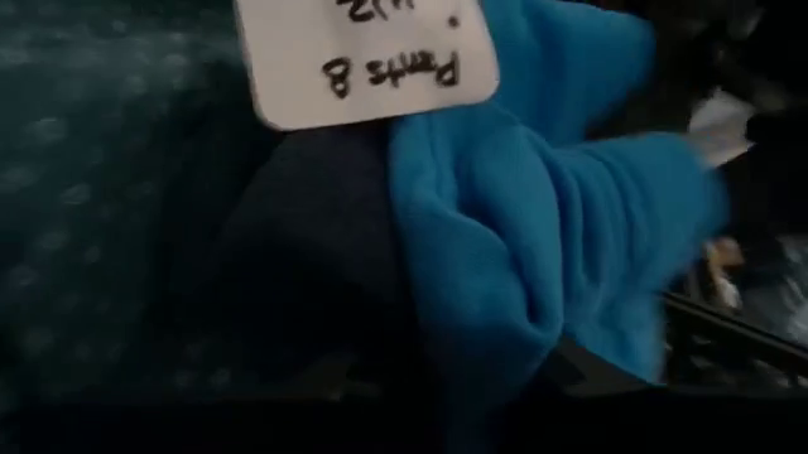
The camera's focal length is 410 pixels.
how far left-right is the white handwritten tag at (357, 61) relative to the hand
[A] 0.02 meters left
[B] 0.02 meters right
A

From the end effector's own viewpoint, up or down to point at the white handwritten tag at (357, 61)?
[A] down
[B] up
B

